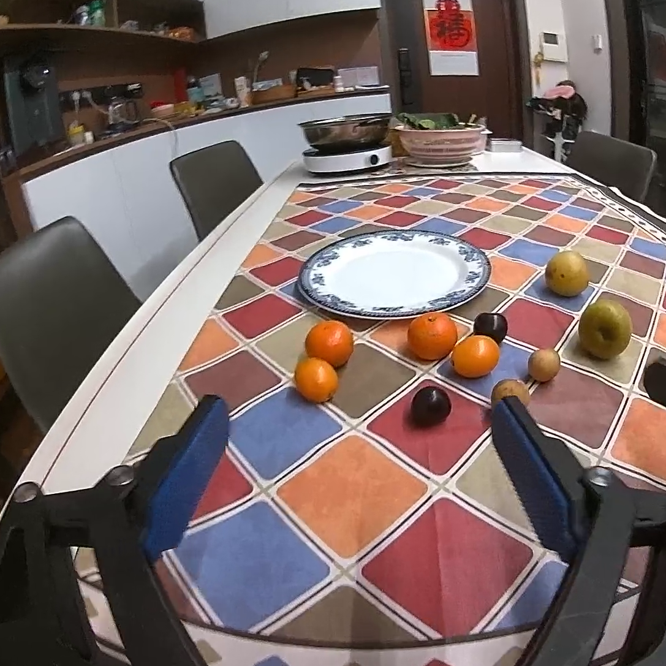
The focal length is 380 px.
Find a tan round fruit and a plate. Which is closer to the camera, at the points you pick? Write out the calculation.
Tan round fruit: pixel (566, 271), depth ≈ 33.8 cm
Plate: pixel (382, 273), depth ≈ 44.2 cm
Depths: 33.8 < 44.2
Closer: tan round fruit
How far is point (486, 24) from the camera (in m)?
1.967
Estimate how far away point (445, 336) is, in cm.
29.0
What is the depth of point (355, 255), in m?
0.486
